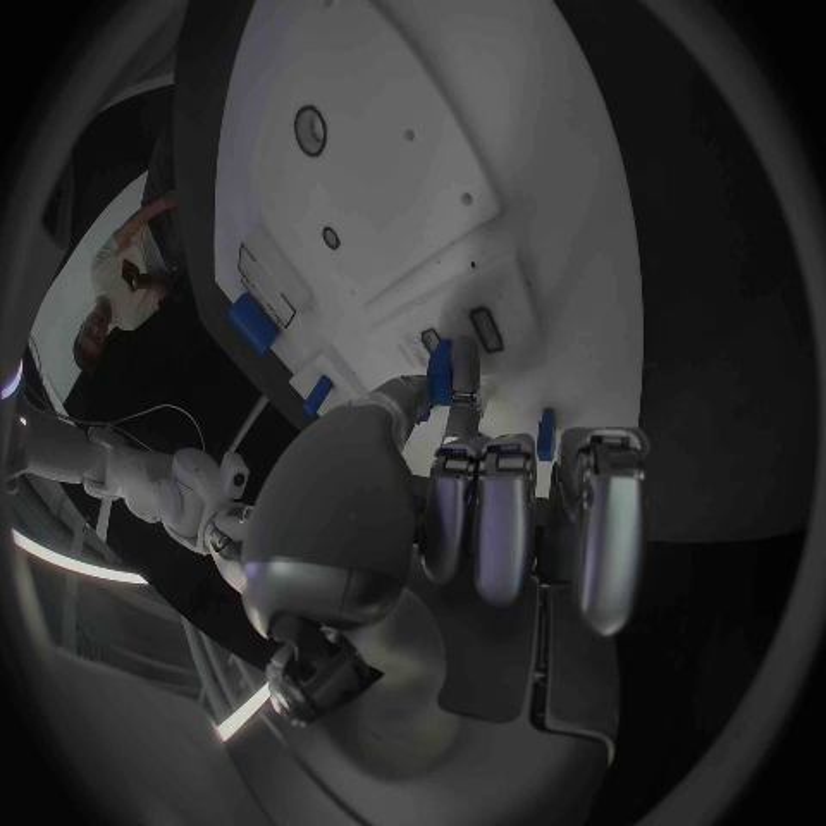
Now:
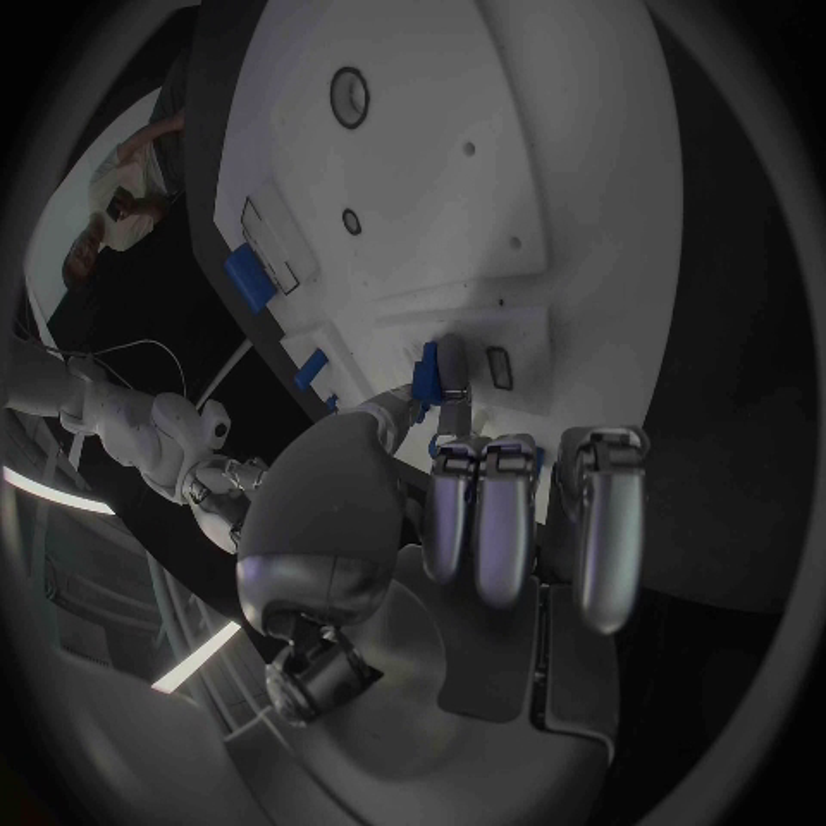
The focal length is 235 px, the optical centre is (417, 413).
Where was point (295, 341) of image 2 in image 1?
[301, 375]
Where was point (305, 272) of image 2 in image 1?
[300, 301]
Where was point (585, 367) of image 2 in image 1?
[568, 300]
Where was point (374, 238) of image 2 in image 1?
[351, 245]
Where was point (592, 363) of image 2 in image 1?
[573, 293]
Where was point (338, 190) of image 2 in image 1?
[315, 213]
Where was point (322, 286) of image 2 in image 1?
[318, 311]
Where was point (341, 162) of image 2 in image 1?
[314, 187]
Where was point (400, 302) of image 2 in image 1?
[386, 301]
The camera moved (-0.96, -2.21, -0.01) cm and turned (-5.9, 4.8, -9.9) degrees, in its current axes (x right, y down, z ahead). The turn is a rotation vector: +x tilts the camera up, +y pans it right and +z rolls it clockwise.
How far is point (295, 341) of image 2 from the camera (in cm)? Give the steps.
Same point in image 1: (301, 375)
Lens distortion: too large to triangulate
Depth ≈ 25.5 cm
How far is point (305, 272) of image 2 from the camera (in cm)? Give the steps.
Same point in image 1: (300, 301)
Lens distortion: too large to triangulate
Depth ≈ 15.0 cm
